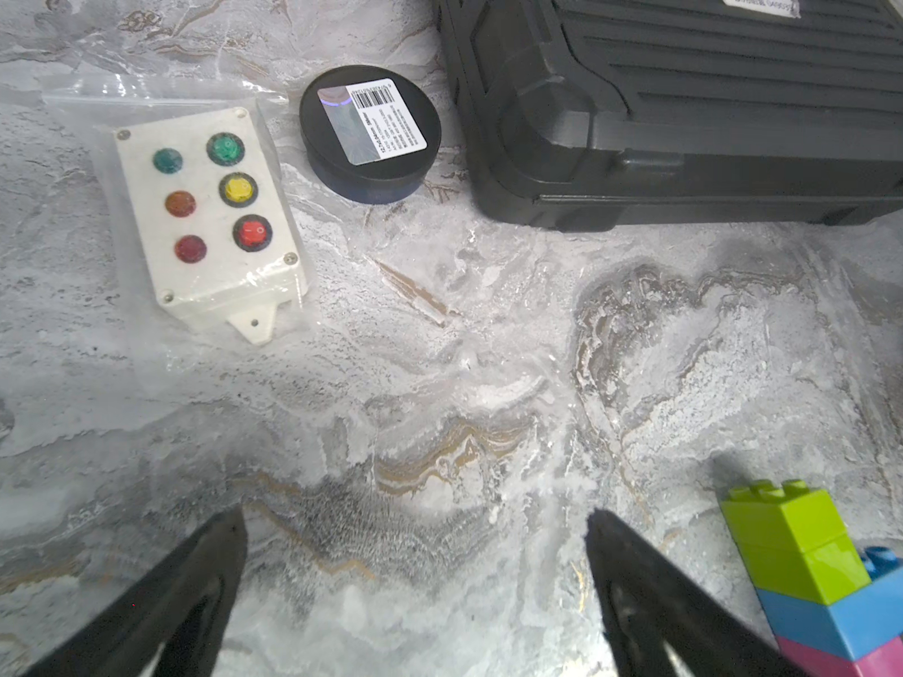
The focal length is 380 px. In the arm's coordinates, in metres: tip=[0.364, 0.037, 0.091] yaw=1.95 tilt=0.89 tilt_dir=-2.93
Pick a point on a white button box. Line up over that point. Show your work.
White button box: pixel (207, 211)
Spot straight below the gripper: (379, 517)
Gap right in the picture ≈ -0.082 m
Gap up in the picture ≈ 0.113 m
Picture right, in the arm's axes = (cos(yaw), sin(yaw)) = (cos(1.95), sin(1.95)) = (-0.370, 0.929)
Picture up, in the arm's axes = (-sin(yaw), cos(yaw)) = (-0.929, -0.370)
Move = gap right × picture right + gap up × picture up = -0.082 × (-0.370, 0.929) + 0.113 × (-0.929, -0.370) = (-0.075, -0.118) m
Target = tip + move = (0.364, 0.037) + (-0.075, -0.118) = (0.289, -0.081) m
Length of the move = √((-0.075)² + (-0.118)²) = 0.140 m
Lined up to begin with (within 0.02 m)? 0.140 ≥ 0.02, so no
